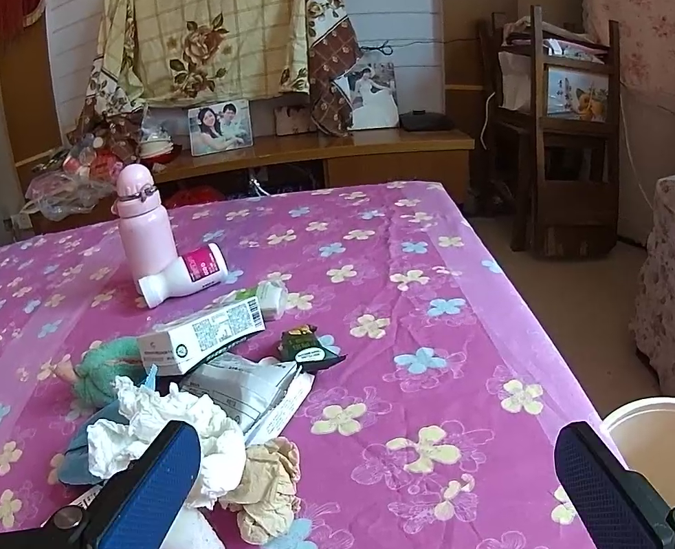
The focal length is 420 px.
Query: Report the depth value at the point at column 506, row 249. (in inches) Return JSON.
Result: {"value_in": 59.8}
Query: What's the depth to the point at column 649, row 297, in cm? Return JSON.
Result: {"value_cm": 83.3}
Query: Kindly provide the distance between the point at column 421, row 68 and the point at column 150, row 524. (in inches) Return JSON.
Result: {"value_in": 72.9}
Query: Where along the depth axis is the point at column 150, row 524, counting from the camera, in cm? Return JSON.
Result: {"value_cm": 7.8}
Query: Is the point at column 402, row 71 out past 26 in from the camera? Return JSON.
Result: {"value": true}
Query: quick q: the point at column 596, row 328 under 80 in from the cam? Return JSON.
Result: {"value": true}
